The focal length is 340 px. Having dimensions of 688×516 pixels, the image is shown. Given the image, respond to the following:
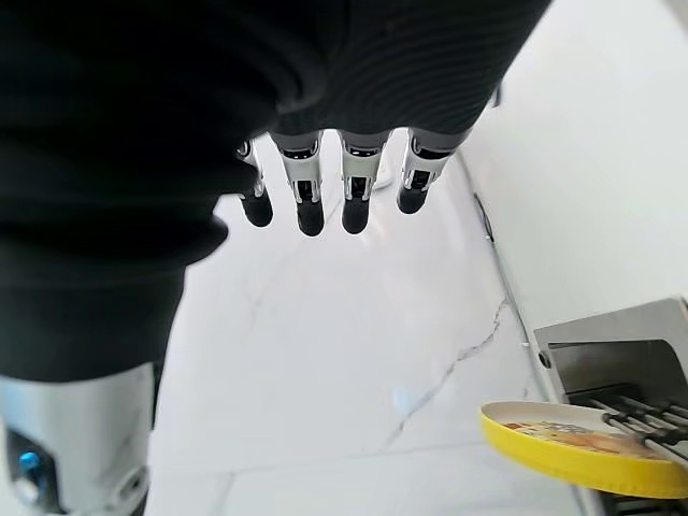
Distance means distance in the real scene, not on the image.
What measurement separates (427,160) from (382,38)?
0.091m

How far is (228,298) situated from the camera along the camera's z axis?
0.874 m

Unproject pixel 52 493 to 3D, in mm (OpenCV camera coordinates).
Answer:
(-51, 41, 62)

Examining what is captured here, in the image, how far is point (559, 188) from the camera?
37.1 cm

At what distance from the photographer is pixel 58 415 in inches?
2.38

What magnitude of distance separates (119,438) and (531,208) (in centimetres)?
49.9

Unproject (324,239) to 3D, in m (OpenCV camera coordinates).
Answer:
(-0.010, -0.086, 0.804)

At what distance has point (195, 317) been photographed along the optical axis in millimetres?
901

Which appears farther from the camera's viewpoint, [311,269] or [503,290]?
[311,269]

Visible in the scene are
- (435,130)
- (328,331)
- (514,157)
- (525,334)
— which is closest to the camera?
(435,130)

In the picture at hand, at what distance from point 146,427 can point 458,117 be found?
10.0cm

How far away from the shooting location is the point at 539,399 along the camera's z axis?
59.2cm

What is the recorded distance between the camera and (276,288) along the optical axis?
2.709ft

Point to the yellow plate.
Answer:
[579,436]

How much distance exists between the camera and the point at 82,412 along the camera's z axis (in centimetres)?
6.2

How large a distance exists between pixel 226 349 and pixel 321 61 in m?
0.854

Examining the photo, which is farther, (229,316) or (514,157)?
(229,316)

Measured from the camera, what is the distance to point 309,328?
2.532ft
